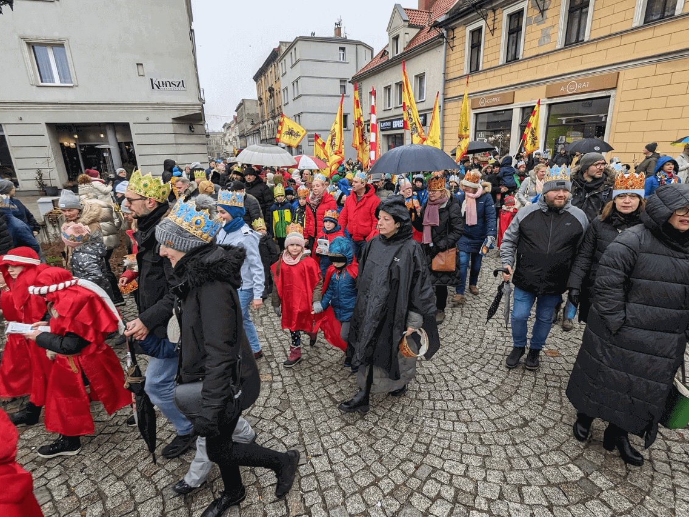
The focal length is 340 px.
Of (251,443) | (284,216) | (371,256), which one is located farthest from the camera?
(284,216)

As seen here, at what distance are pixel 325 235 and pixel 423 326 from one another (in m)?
2.48

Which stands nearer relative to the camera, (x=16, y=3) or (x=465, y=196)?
(x=465, y=196)

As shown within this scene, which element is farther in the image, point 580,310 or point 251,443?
point 580,310

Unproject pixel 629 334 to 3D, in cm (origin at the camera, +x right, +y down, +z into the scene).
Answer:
(209, 56, 239)

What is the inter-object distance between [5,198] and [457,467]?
7.24 m

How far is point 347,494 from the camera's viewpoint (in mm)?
2494

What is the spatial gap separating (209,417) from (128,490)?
58.0 inches

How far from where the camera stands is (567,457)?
2.66 metres

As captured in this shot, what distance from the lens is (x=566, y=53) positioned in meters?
12.3

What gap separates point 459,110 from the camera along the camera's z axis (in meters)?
17.9

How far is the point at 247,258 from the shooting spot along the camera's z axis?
3.78m

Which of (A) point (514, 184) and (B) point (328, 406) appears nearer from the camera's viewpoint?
(B) point (328, 406)

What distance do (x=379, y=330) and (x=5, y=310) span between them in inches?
129

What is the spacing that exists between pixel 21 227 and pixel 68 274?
3.37 m

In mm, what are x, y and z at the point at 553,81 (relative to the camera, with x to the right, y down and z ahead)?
(8224, -6949, 12916)

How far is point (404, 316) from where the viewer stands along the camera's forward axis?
290 cm

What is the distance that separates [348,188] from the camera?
8848mm

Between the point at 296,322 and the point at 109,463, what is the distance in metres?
2.02

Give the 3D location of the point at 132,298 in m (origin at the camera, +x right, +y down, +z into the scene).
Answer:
(-3.78, 0.71, 6.25)

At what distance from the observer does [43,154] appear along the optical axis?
15218 mm

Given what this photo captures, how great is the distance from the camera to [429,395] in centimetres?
350

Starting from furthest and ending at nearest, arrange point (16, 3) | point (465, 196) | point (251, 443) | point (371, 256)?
point (16, 3)
point (465, 196)
point (371, 256)
point (251, 443)
